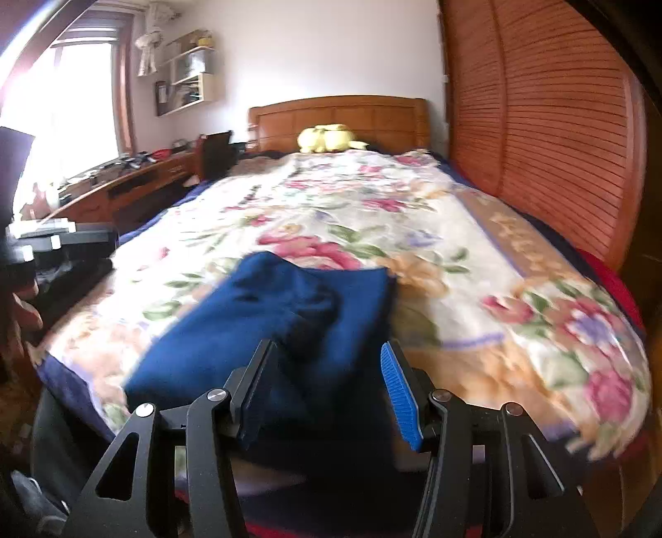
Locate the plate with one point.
This image doesn't seem to have a plate in it.
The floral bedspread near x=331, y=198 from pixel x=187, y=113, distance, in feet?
6.9 ft
